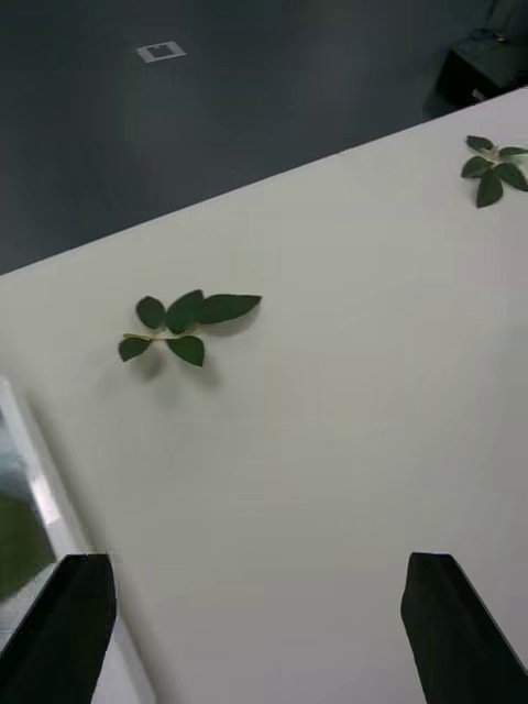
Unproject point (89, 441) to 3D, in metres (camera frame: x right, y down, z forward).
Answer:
(-0.144, 0.075, 0.359)

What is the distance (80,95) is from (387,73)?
158.5 centimetres

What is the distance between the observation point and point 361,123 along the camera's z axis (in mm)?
2036

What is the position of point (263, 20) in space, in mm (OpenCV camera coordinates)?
(11, -1925, 2469)

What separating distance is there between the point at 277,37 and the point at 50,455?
2.768m

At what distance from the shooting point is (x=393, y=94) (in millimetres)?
2204

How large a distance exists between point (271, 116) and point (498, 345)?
1.898 meters

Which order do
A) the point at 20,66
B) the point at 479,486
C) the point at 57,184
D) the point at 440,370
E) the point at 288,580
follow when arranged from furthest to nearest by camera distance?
1. the point at 20,66
2. the point at 57,184
3. the point at 440,370
4. the point at 479,486
5. the point at 288,580

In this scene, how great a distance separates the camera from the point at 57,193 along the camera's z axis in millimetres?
1610

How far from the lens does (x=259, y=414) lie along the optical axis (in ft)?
1.269

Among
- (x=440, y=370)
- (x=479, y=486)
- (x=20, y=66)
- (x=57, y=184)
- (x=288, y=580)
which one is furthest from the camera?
(x=20, y=66)

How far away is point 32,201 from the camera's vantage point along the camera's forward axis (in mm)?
1575

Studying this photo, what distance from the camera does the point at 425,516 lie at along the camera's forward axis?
353 mm

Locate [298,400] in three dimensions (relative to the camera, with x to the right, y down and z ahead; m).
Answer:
(0.034, 0.045, 0.397)

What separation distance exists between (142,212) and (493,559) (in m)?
1.568

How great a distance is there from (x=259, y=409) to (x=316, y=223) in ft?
0.838

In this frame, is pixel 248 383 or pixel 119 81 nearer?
pixel 248 383

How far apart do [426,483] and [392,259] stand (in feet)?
0.850

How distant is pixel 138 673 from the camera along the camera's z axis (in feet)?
0.874

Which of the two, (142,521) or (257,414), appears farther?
(257,414)

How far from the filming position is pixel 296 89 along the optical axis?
2.125 metres

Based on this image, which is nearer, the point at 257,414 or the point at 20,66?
the point at 257,414

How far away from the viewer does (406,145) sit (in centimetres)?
62.4
